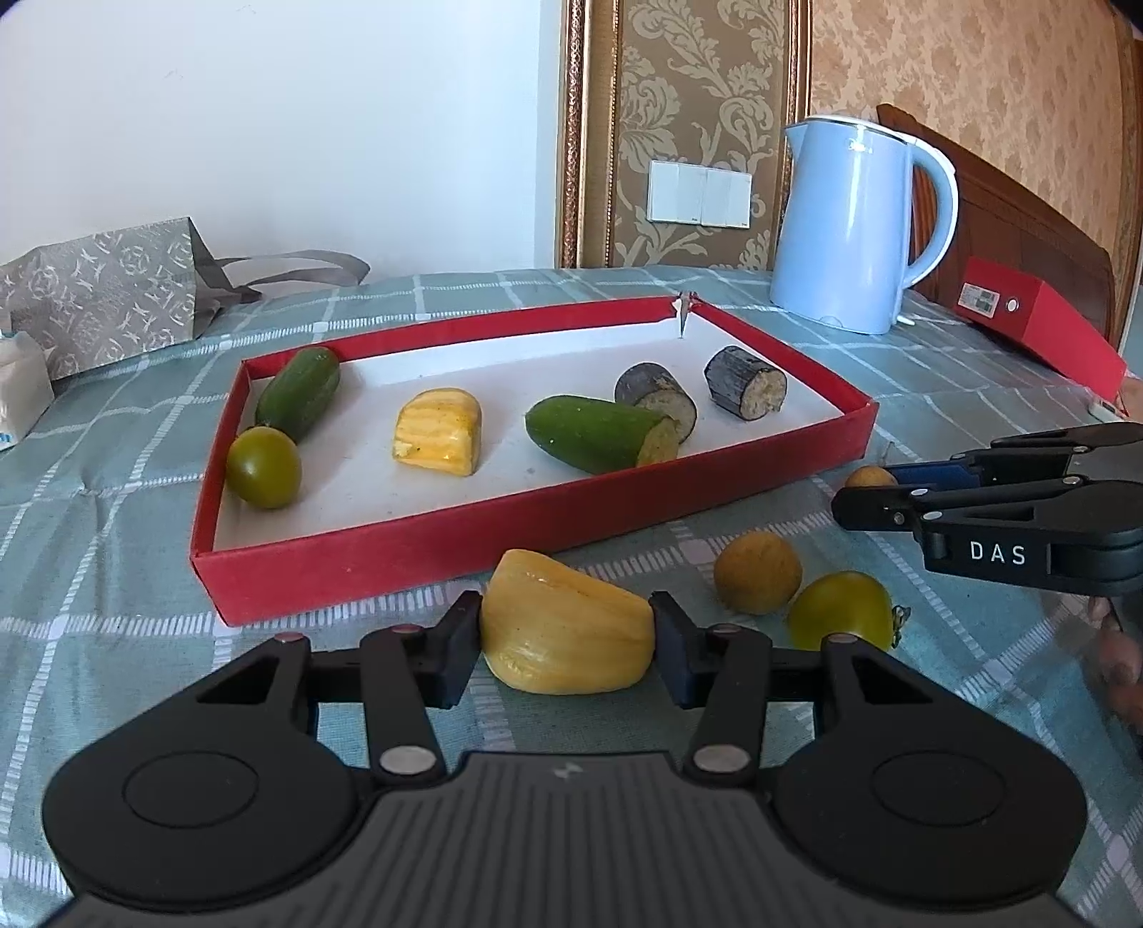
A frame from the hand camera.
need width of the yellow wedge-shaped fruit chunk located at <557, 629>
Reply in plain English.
I'd say 47 mm.

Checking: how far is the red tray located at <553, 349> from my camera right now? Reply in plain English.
357 mm from the camera.

